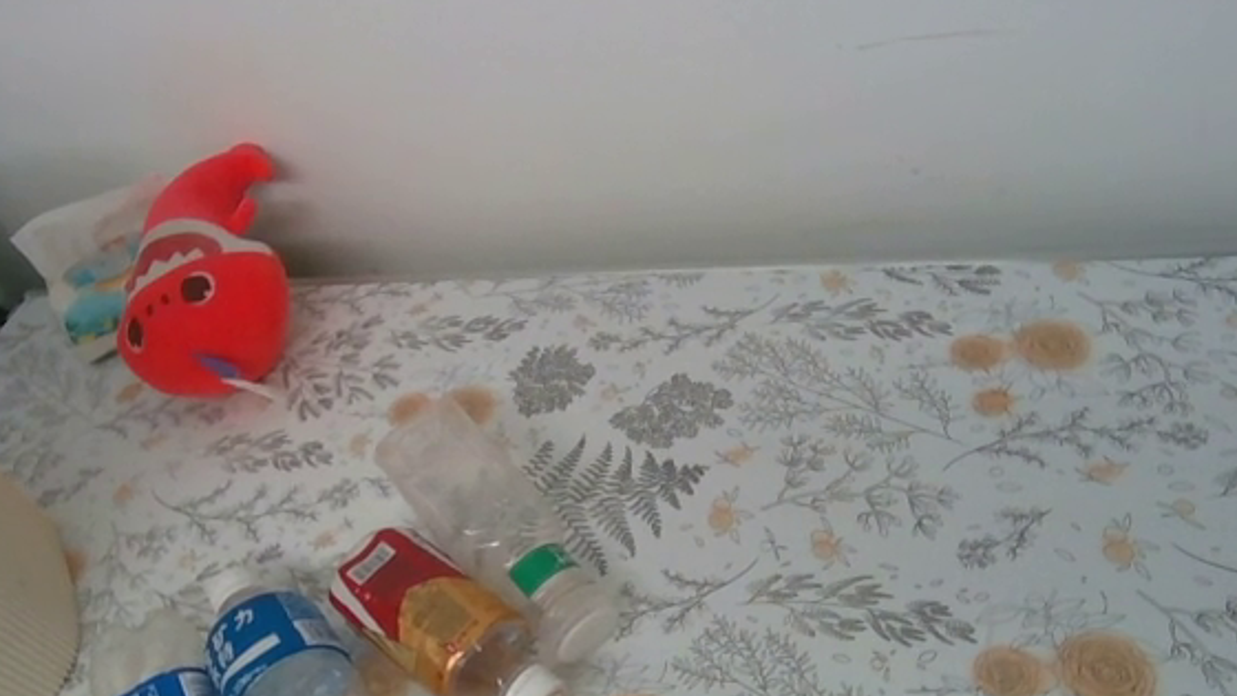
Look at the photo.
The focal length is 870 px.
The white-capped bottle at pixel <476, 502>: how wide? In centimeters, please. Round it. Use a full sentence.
In reality, the white-capped bottle at pixel <476, 502> is 6 centimetres wide.
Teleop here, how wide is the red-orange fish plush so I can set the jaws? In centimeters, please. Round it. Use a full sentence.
The breadth of the red-orange fish plush is about 10 centimetres.
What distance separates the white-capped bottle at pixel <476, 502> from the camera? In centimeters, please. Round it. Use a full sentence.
The scene depth at the white-capped bottle at pixel <476, 502> is 47 centimetres.
